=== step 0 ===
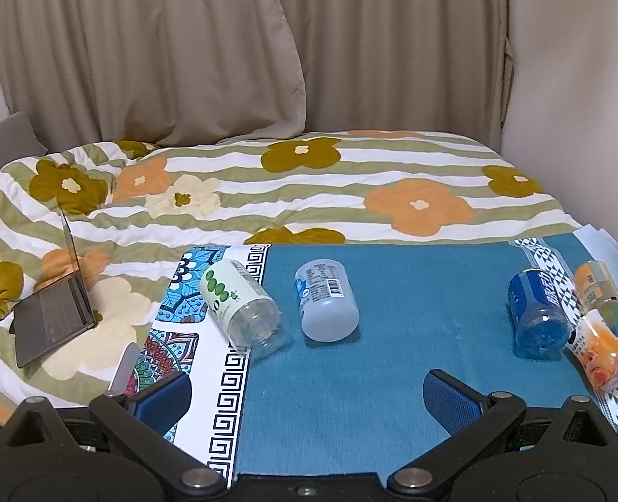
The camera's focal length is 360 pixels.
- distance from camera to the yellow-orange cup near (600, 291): 13.4 inches
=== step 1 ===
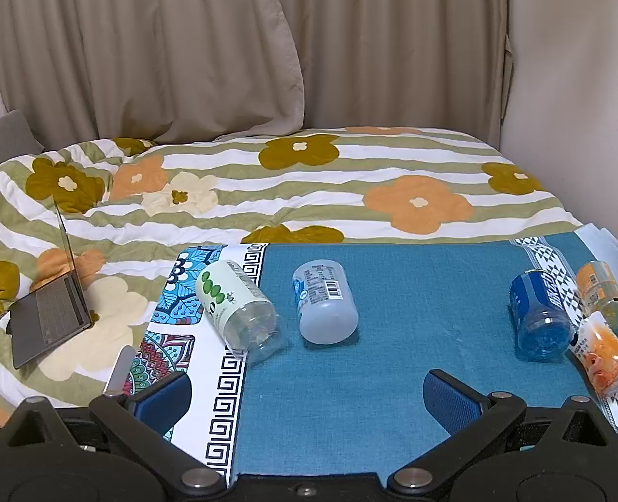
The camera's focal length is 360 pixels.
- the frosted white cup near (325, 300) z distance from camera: 13.6 inches
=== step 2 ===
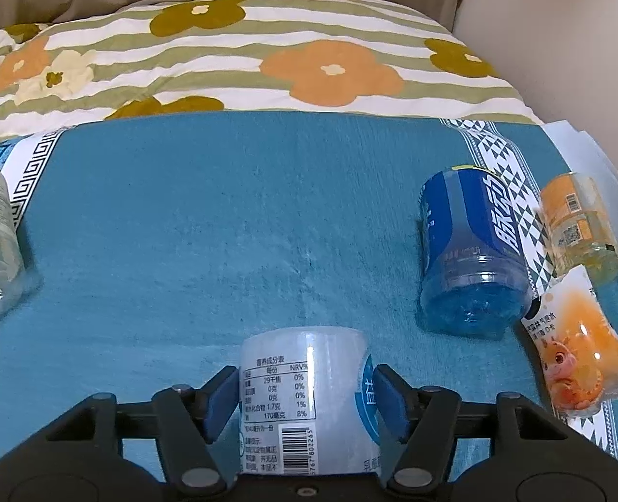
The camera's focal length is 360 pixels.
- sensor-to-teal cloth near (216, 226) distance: 9.3 inches
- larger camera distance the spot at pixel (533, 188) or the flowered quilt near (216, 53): The flowered quilt near (216, 53)
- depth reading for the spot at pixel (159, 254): 8.7 inches
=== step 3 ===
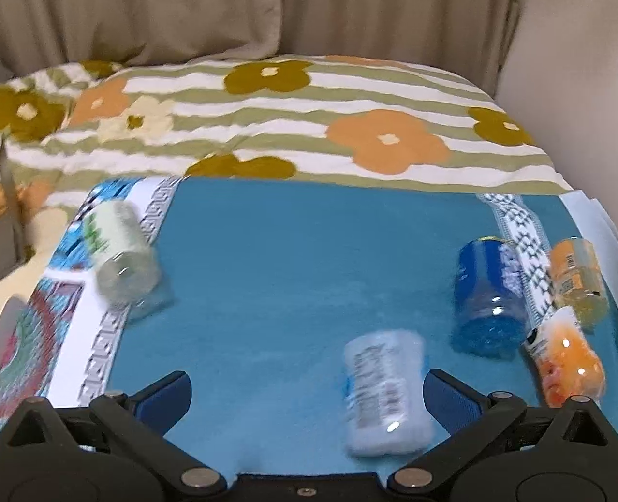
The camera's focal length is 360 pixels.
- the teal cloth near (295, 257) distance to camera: 13.8 inches
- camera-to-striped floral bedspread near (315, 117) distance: 34.3 inches
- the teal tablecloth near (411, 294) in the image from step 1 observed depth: 16.7 inches
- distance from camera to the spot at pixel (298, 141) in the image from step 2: 11.4 inches
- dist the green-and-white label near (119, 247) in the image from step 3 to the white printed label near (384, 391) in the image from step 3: 9.3 inches
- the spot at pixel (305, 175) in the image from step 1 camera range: 41.7 inches
